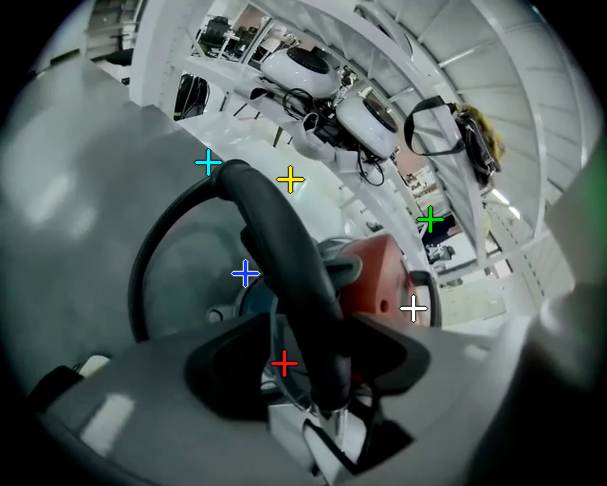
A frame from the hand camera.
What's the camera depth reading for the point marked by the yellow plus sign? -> 104.9 centimetres or so.
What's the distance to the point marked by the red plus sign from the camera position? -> Approximately 14.4 centimetres.
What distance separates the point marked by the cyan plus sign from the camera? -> The depth is 50.5 centimetres.
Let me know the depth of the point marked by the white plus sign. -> Looks like 17.2 centimetres.
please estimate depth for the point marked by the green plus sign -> Around 105.5 centimetres.
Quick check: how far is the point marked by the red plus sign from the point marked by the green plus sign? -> Just about 151.1 centimetres.
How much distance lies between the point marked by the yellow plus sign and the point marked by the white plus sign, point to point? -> My estimate is 109.2 centimetres.
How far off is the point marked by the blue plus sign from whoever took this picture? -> Estimated at 46.0 centimetres.
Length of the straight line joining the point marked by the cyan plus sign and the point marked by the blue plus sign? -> Roughly 51.1 centimetres in a straight line.
